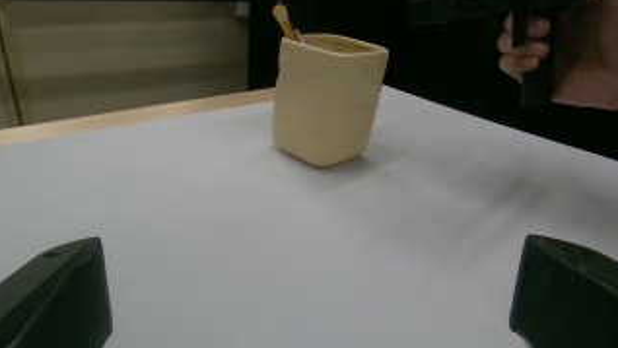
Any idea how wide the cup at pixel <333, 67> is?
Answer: 9.9 centimetres.
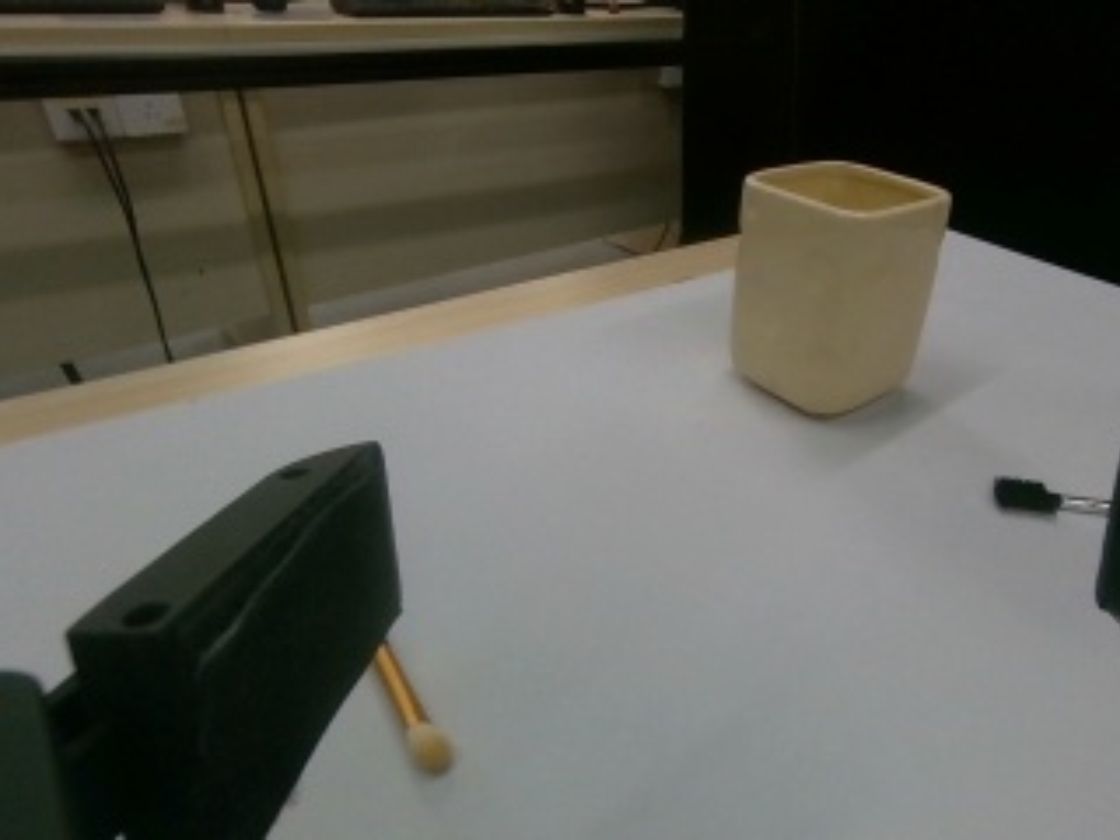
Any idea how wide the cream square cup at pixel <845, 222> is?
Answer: 10.1 centimetres.
